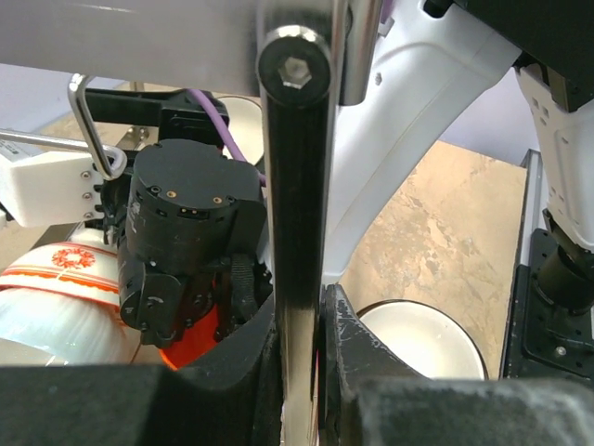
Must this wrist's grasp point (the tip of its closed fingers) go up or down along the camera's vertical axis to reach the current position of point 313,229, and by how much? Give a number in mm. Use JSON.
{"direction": "up", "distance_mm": 25}

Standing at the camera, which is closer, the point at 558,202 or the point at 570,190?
the point at 570,190

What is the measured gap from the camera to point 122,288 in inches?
9.23

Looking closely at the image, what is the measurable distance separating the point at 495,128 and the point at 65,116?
2.296 feet

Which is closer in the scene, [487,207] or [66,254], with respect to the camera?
[66,254]

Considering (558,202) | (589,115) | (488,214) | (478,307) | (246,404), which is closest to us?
(246,404)

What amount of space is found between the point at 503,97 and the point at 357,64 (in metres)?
0.650

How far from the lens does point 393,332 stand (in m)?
0.360

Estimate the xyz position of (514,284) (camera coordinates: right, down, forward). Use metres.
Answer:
(0.267, 0.076, 0.465)

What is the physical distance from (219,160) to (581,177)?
0.790 feet

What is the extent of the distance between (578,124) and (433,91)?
0.351 feet

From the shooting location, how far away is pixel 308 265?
8.1cm

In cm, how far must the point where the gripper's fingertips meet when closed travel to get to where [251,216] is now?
8.3

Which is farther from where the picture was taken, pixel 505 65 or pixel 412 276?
pixel 412 276

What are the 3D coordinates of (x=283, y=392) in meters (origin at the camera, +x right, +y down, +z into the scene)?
(-0.003, 0.045, 0.107)

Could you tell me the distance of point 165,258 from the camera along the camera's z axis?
21.9 centimetres

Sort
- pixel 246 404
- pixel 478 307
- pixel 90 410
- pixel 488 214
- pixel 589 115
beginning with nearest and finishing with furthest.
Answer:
pixel 90 410, pixel 246 404, pixel 589 115, pixel 478 307, pixel 488 214

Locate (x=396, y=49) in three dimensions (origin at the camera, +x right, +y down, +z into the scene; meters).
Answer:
(0.045, -0.078, 0.177)

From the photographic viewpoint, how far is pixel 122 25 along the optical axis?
64 mm

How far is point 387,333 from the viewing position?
14.18 inches

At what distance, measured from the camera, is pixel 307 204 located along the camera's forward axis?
0.232ft

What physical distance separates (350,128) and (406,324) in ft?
0.736

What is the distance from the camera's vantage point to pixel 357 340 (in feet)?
0.304

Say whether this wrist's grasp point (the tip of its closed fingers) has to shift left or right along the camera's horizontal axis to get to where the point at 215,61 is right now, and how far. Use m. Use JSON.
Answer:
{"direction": "left", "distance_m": 0.018}

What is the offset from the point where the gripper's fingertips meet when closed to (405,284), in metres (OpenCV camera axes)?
(0.122, 0.046, 0.309)

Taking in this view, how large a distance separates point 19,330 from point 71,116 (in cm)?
51.4

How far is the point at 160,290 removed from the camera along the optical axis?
228 mm
